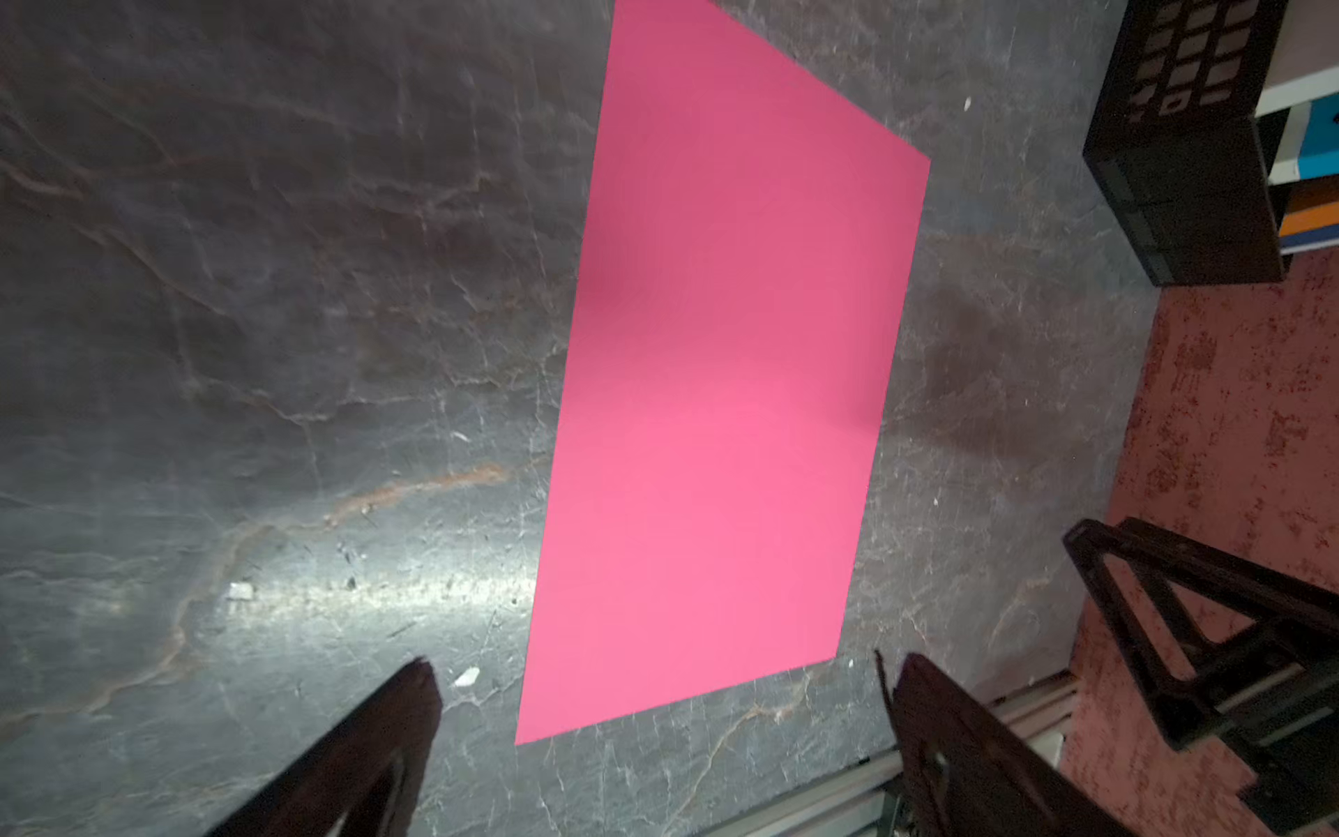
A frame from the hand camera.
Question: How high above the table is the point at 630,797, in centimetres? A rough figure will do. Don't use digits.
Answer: Zero centimetres

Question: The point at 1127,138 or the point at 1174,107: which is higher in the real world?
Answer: The point at 1174,107

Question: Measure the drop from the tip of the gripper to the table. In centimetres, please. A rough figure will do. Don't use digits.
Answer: Eleven centimetres

